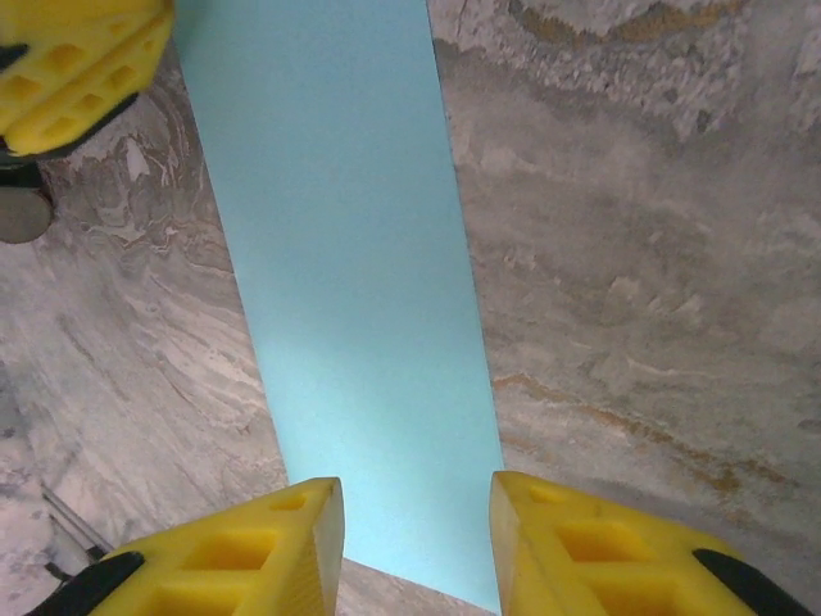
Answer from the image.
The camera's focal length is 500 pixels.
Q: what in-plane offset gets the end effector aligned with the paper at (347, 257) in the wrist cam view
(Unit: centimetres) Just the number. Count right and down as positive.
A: (-2.0, -2.4)
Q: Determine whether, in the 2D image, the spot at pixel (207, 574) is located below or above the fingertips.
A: below
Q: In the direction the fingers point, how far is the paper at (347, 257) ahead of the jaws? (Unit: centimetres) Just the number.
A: 6.7
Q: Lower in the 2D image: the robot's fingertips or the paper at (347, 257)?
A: the robot's fingertips
